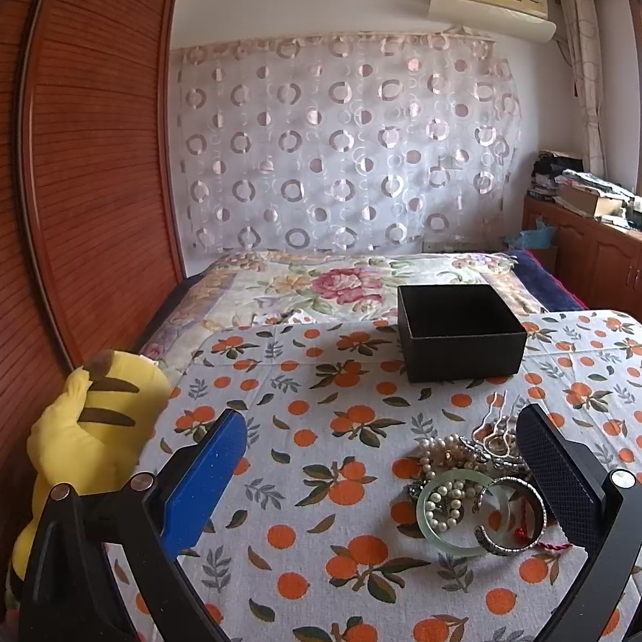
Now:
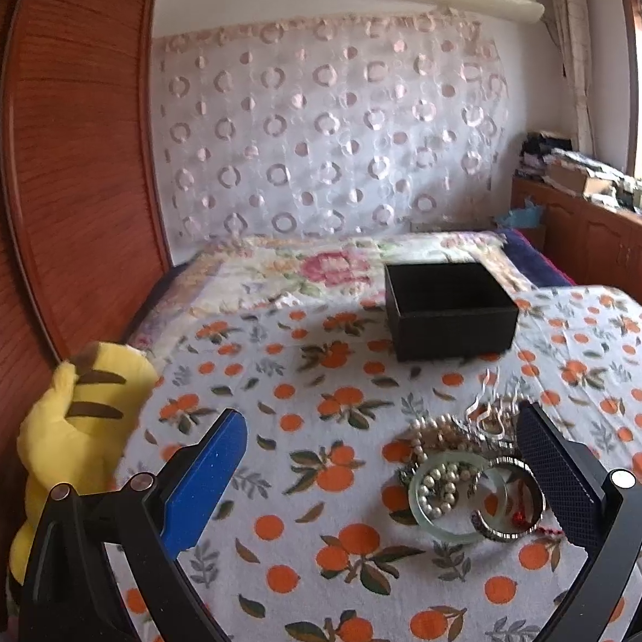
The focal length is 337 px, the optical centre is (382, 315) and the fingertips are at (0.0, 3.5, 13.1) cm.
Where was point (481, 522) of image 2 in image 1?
[484, 536]
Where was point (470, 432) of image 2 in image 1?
[477, 451]
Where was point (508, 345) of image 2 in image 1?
[516, 368]
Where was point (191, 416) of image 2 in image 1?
[206, 428]
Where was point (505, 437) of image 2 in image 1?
[510, 457]
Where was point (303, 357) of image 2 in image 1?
[317, 375]
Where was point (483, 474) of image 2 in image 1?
[487, 491]
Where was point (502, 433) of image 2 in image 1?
[507, 453]
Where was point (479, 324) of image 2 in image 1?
[488, 346]
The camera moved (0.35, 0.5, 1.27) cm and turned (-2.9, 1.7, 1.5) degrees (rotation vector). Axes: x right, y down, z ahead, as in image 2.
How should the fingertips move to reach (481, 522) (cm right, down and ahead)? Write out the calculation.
Match in image 1: (484, 536)
Lens distortion: too large to triangulate
Estimated depth ≈ 19.2 cm
Right of the camera ≈ 6.8 cm
Down from the camera ≈ 14.2 cm
From the fingertips = (right, down, depth) - fingertips = (6.8, 14.2, 19.2) - (0.0, 3.5, 13.1) = (6.8, 10.7, 6.1) cm
Between the fingers? no
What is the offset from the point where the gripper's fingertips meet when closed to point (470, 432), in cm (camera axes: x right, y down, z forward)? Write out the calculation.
Match in image 1: (477, 451)
Lens distortion: too large to triangulate
Estimated depth ≈ 24.1 cm
Right of the camera ≈ 6.8 cm
Down from the camera ≈ 8.9 cm
From the fingertips = (right, down, depth) - fingertips = (6.8, 8.9, 24.1) - (0.0, 3.5, 13.1) = (6.8, 5.4, 11.0) cm
Between the fingers? no
